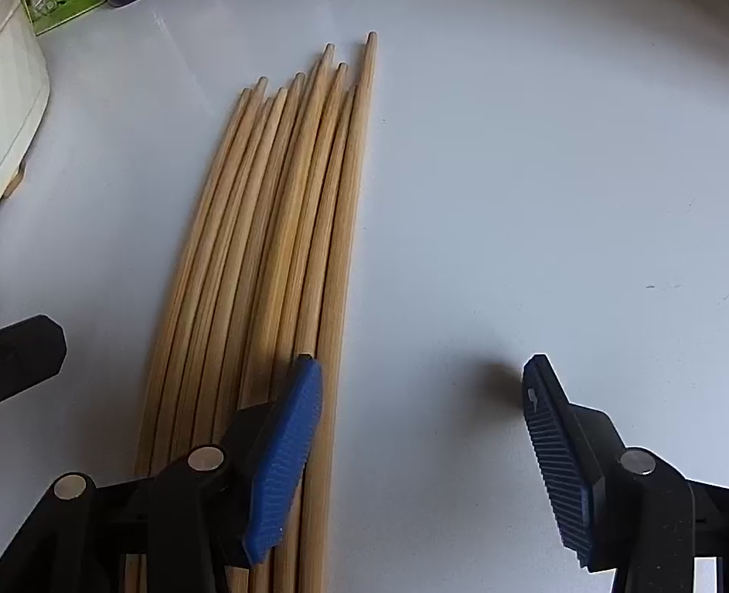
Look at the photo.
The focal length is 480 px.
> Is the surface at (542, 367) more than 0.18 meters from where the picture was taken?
No.
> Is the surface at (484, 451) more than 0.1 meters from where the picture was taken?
Yes.
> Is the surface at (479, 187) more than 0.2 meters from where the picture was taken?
No.
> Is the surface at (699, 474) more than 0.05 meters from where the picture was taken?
Yes.
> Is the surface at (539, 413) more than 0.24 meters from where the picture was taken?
No.
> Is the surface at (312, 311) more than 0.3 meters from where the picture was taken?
No.
